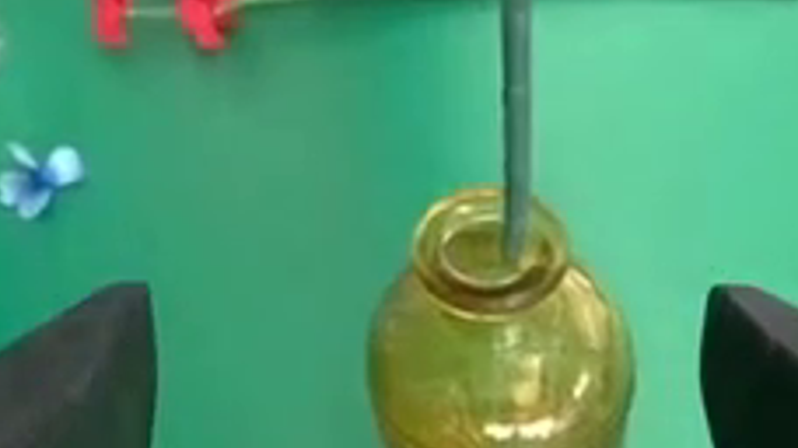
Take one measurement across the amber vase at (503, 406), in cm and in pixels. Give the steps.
Real size ≈ 5.9 cm
Edge pixels: (376, 406), (628, 406)
Size in pixels = 628 - 376 = 252 px
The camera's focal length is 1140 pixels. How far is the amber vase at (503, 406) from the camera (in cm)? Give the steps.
Distance from the camera = focal length × real size / size in pixels = 1140 × 5.9 / 252 = 26.7 cm
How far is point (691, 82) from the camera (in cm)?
46.0
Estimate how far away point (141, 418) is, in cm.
9.8
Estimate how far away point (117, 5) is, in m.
0.52
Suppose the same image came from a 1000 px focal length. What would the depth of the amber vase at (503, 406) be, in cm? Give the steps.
Distance from the camera = focal length × real size / size in pixels = 1000 × 5.9 / 252 = 23.4 cm
